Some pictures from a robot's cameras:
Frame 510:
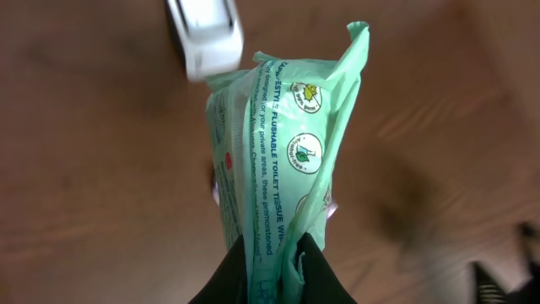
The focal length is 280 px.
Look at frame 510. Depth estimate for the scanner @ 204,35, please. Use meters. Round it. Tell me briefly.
0.39m, roughly.
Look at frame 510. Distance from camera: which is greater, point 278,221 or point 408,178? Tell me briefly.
That would be point 408,178.
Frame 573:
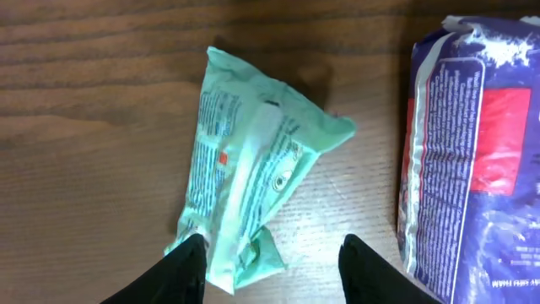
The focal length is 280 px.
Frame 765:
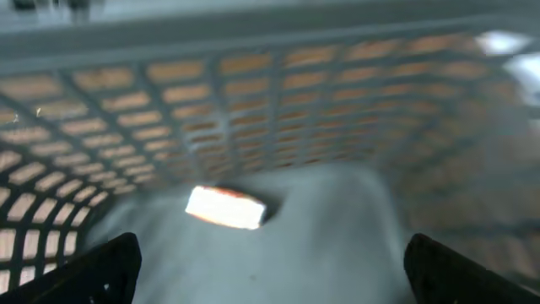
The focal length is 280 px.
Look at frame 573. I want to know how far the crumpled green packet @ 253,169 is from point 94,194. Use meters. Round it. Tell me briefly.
0.12m or so.
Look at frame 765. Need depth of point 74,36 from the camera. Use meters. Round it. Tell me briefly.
It's roughly 0.11m from the lens.
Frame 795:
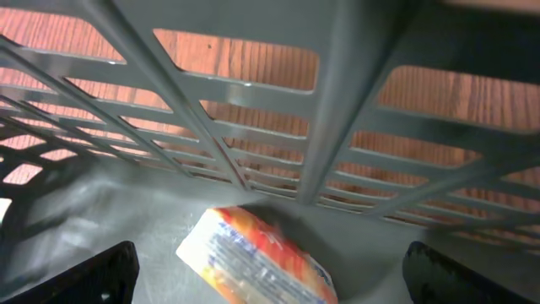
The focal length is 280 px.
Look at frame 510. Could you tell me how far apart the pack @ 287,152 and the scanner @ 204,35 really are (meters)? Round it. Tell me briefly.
Just about 0.35m.
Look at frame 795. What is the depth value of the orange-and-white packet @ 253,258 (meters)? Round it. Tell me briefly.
Around 0.12m.
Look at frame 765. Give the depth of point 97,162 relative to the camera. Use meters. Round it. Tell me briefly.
Its depth is about 0.23m.
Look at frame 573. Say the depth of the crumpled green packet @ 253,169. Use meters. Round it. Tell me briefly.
Looks like 0.12m.
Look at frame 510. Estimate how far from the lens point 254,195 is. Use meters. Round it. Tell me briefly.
The camera is 0.09m from point 254,195.
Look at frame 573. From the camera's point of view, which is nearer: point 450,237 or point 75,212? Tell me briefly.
The nearer one is point 450,237.
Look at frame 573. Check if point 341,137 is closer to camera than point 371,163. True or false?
True
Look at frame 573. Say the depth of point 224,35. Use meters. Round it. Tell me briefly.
It's roughly 0.14m from the lens.
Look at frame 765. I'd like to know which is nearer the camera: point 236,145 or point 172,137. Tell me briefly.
Going with point 172,137.
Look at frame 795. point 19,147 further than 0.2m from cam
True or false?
False
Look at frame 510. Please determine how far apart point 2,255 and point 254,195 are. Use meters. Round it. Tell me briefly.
They're about 0.37m apart.
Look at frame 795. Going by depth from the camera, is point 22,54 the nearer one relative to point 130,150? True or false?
True
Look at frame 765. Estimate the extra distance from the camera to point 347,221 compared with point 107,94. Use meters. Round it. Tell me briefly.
My estimate is 0.18m.
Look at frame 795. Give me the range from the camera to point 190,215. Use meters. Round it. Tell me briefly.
It's about 0.17m away.
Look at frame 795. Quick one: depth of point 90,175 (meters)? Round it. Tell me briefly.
About 0.18m from the camera.
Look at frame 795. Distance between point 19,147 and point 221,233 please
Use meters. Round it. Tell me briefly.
About 0.12m apart.
